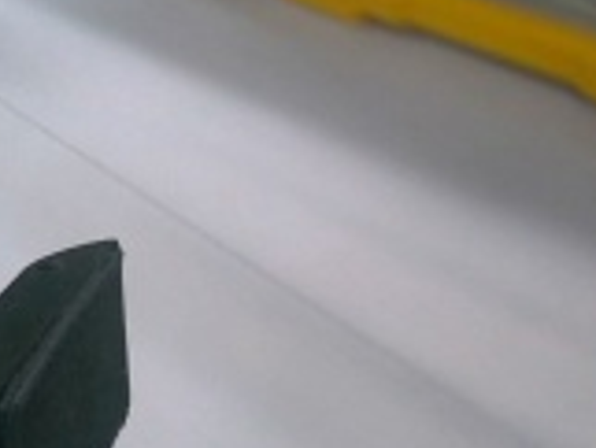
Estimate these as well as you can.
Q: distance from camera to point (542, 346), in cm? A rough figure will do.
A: ~23 centimetres
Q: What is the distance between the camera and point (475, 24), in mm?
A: ~322 millimetres
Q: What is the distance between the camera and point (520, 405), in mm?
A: ~218 millimetres
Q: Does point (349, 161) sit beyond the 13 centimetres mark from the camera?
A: Yes
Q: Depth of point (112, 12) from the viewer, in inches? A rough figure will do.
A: ~16 inches
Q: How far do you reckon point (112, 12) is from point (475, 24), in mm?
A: ~184 millimetres
